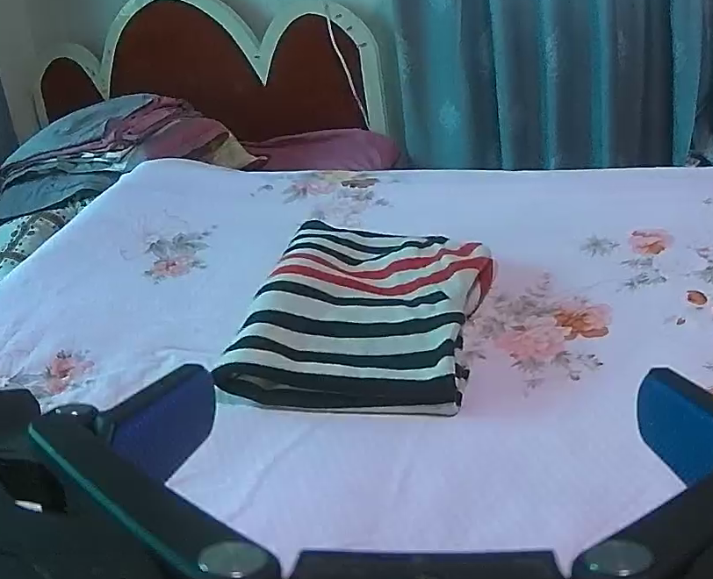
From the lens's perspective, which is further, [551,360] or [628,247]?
[628,247]

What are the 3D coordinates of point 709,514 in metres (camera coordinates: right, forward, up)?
(0.039, 0.063, -0.027)

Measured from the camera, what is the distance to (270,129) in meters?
2.21

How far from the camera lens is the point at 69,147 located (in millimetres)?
1768

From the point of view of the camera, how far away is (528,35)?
1789 millimetres

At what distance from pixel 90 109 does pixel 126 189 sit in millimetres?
1155

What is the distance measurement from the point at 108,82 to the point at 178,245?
174.5cm

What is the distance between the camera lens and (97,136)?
5.736 ft

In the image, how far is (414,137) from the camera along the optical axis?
2059mm

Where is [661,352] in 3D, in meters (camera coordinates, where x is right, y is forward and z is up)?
(0.280, 0.555, -0.063)

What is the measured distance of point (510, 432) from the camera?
510 mm

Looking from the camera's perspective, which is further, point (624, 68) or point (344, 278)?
point (624, 68)

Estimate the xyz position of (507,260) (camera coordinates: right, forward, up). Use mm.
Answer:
(178, 755, 34)

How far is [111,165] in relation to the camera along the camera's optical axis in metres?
1.74

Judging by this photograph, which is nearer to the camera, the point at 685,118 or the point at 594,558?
the point at 594,558

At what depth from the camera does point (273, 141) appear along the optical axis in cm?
217.2

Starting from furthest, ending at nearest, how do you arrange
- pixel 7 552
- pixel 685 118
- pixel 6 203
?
pixel 6 203 > pixel 685 118 > pixel 7 552

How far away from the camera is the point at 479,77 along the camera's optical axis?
1902 mm

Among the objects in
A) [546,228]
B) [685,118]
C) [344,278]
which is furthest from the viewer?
[685,118]

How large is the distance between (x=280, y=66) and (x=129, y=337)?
1.59 metres

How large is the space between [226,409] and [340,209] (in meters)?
0.43

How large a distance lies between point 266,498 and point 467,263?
1.093ft

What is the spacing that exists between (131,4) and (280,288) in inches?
76.43
